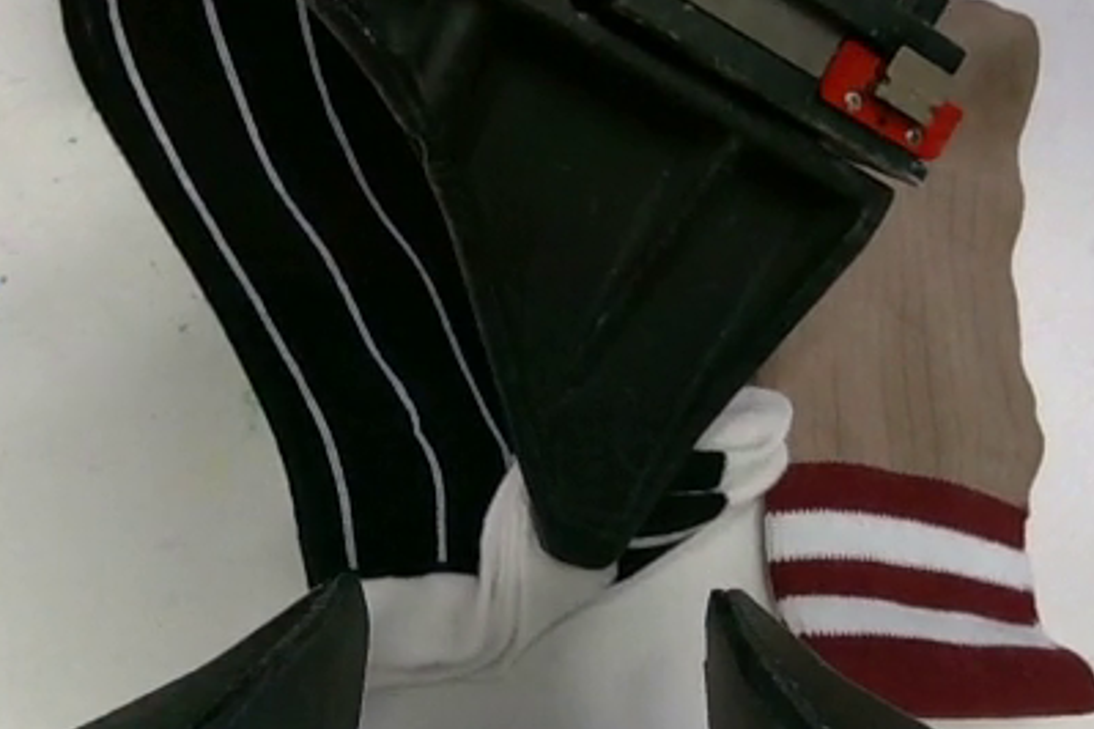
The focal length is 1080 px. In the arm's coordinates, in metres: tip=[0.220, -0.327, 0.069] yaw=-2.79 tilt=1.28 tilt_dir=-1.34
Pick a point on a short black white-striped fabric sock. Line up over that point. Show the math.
Short black white-striped fabric sock: at (283, 179)
Spot straight below the gripper: (428, 678)
Offset right in the picture ≈ -0.038 m
Offset up in the picture ≈ 0.092 m
Picture right, in the arm's axes = (cos(yaw), sin(yaw)) = (cos(-2.79), sin(-2.79)) = (-0.939, -0.344)
Picture up, in the arm's axes = (-sin(yaw), cos(yaw)) = (0.344, -0.939)
Move = offset right × picture right + offset up × picture up = -0.038 × (-0.939, -0.344) + 0.092 × (0.344, -0.939) = (0.067, -0.073) m
Goal = tip + move = (0.220, -0.327) + (0.067, -0.073) = (0.287, -0.400) m
Distance to move = √(0.067² + (-0.073)²) = 0.099 m
Lined up already (within 0.02 m)? 0.099 ≥ 0.02, so no
